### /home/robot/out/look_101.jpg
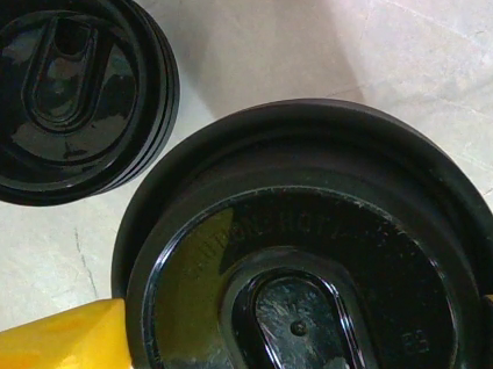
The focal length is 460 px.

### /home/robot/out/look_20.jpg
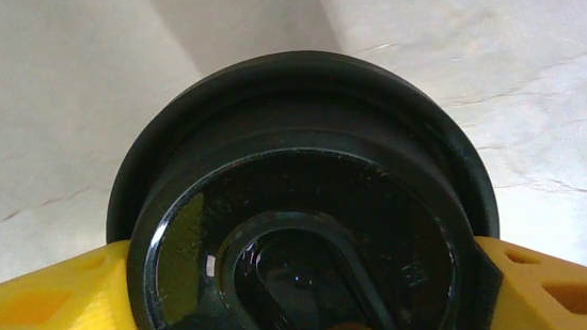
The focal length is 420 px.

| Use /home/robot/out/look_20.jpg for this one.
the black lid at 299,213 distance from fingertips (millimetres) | 21 |
